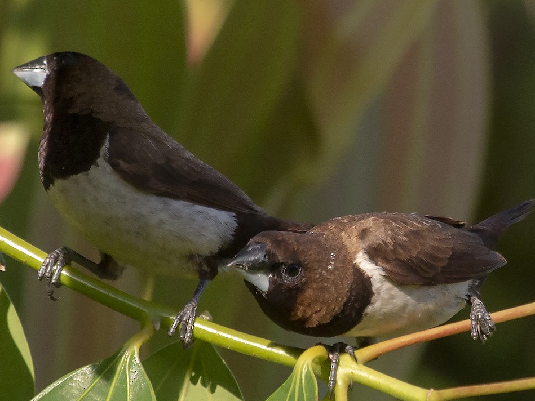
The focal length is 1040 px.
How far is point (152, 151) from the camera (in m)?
0.274
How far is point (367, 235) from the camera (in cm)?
26.9
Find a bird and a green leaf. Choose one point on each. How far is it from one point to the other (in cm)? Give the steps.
Bird: pixel (376, 275), depth ≈ 26.4 cm
Green leaf: pixel (6, 353), depth ≈ 23.6 cm
Difference across the image ≈ 8.9 cm
Depth difference = 26.4 - 23.6 = 2.8 cm
Total distance = √(difference across the image² + depth difference²) = √(8.9² + 2.8²) = 9.3 cm
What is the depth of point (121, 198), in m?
0.267
